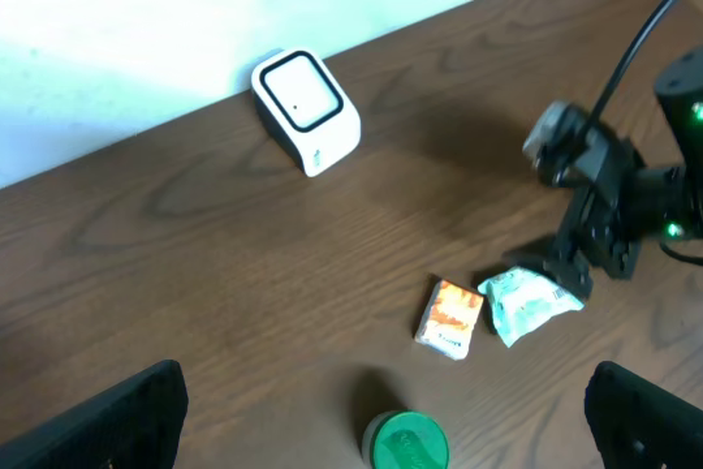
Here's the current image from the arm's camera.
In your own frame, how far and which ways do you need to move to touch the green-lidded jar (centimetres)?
right by 2.1 / down by 24.3 / forward by 17.3
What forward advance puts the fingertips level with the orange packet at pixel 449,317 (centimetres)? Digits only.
30.2
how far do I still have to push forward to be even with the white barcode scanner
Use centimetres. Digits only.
42.3
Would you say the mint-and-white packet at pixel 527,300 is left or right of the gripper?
right
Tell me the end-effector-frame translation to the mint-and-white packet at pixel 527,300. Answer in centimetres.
right by 16.7 / down by 21.0 / forward by 33.5
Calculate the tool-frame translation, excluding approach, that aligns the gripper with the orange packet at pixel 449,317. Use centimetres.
right by 7.2 / down by 21.0
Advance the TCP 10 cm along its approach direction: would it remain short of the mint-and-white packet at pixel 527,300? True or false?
true
